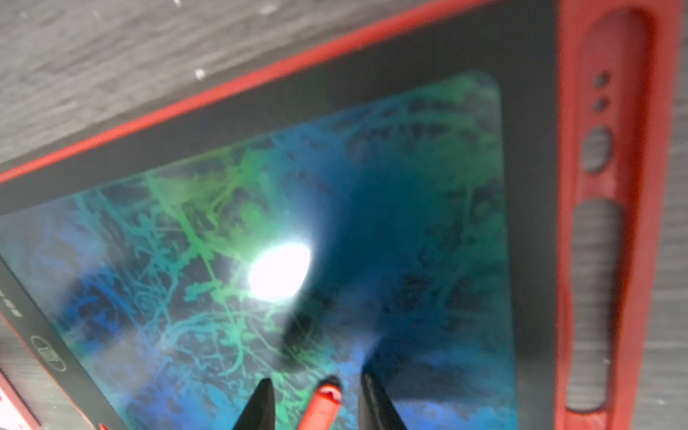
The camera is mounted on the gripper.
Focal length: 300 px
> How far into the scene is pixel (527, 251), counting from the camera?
6.7 cm
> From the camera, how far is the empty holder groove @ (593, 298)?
6.9 cm
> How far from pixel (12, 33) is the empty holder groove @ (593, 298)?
15.6 cm
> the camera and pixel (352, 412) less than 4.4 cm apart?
no
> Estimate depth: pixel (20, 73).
7.8 cm
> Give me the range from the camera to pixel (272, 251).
8.2 cm
